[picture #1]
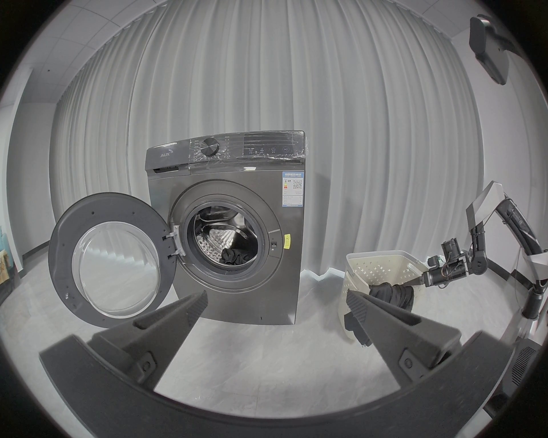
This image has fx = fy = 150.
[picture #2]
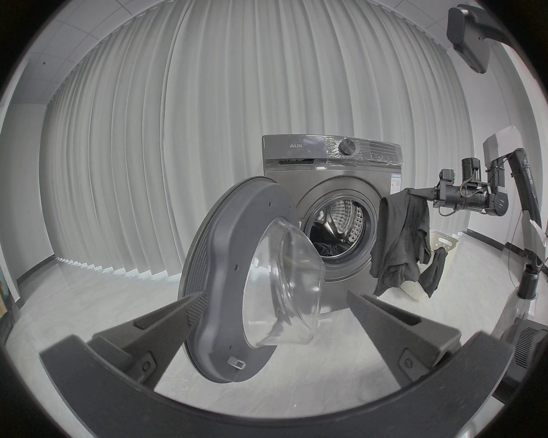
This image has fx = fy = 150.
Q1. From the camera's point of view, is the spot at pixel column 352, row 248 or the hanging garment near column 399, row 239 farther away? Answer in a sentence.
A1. In this photo, of the hanging garment near column 399, row 239 and the spot at pixel column 352, row 248, the more distant one is the spot at pixel column 352, row 248.

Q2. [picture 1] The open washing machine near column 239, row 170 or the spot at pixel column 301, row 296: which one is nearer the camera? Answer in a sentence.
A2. Between the open washing machine near column 239, row 170 and the spot at pixel column 301, row 296, the one that comes first in depth is the open washing machine near column 239, row 170.

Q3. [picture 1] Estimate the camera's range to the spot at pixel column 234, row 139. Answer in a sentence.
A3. The z-distance from the camera to the spot at pixel column 234, row 139 is 42.1 cm.

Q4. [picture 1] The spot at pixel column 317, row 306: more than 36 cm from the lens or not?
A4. Yes

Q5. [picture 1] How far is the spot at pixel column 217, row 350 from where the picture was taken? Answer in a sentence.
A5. The distance between the camera and the spot at pixel column 217, row 350 comes out to 49.7 cm.

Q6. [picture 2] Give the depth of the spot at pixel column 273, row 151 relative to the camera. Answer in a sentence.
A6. The estimated depth of the spot at pixel column 273, row 151 from the camera is 46.1 cm.

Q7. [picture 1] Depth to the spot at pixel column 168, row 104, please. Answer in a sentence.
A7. The z-distance from the camera to the spot at pixel column 168, row 104 is 69.3 cm.

